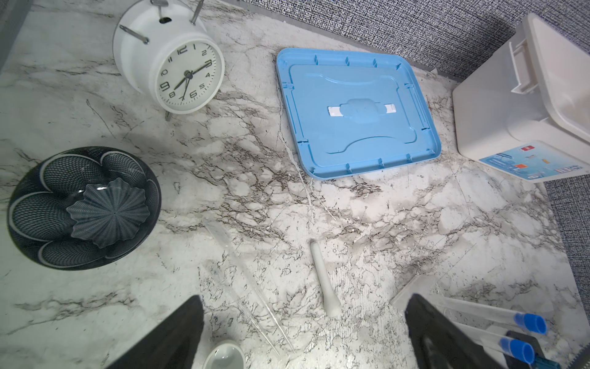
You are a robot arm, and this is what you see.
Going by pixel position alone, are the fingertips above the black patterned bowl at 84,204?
no
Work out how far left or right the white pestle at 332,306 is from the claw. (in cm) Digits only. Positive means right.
+4.3
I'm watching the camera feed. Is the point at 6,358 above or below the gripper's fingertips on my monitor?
below
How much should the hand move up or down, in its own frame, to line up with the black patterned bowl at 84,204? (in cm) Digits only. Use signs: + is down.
+2.8
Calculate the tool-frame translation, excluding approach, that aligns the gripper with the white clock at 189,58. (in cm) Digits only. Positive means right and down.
(-13.4, -10.9)
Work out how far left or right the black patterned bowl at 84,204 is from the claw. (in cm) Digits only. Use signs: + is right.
-24.1
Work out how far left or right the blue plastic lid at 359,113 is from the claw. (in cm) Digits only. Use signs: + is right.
+11.8
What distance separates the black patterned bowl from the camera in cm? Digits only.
22.9
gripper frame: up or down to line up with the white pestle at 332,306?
down
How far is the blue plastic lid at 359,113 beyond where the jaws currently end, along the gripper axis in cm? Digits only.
36.9
